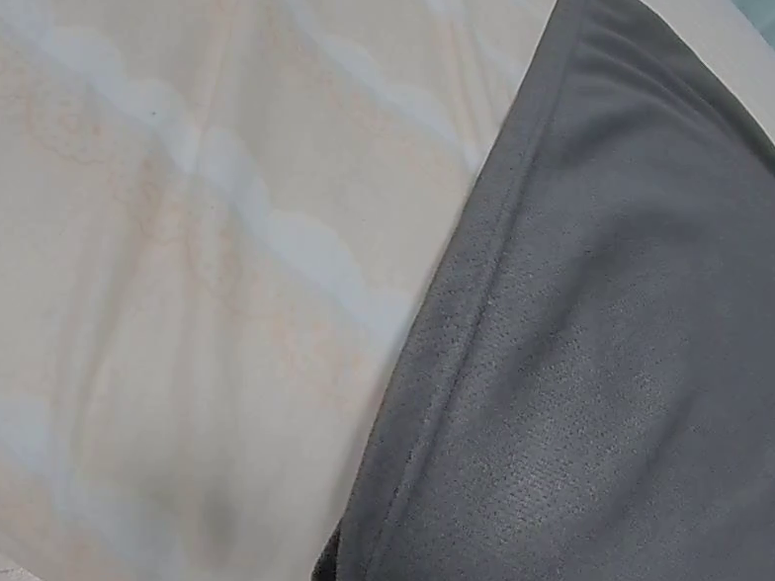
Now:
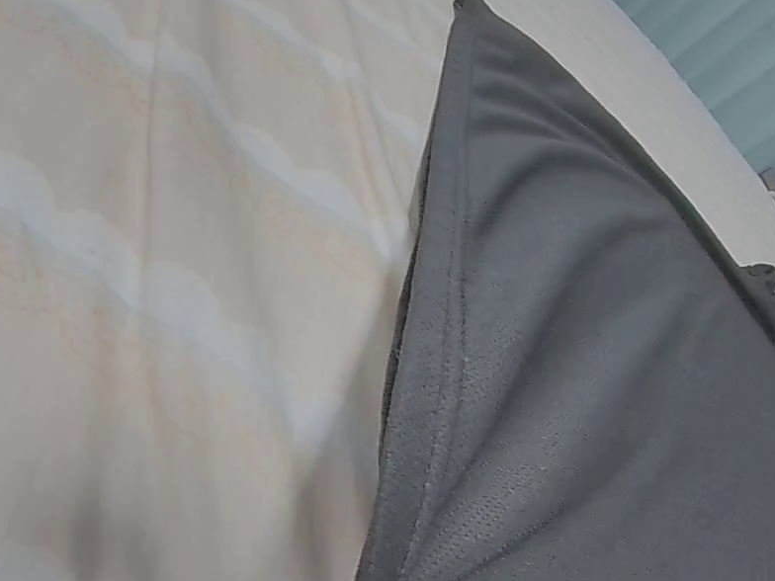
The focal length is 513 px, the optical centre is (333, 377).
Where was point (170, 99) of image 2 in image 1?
[257, 0]
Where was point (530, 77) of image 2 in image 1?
[645, 44]
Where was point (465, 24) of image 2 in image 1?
out of view
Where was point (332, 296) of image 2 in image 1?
[411, 200]
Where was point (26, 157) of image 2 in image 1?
[104, 33]
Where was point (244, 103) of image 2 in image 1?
[336, 16]
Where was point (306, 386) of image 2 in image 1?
[371, 282]
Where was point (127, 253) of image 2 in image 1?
[191, 122]
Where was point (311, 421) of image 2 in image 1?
[372, 318]
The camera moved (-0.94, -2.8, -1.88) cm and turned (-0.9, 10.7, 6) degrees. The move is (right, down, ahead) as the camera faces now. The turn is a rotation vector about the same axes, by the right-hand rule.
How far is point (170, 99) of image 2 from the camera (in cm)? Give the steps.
In image 1: (257, 0)
Lens distortion: too large to triangulate
Depth by eye ≈ 14.9 cm
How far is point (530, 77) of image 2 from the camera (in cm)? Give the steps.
In image 1: (645, 44)
Lens distortion: too large to triangulate
Depth by eye ≈ 29.3 cm
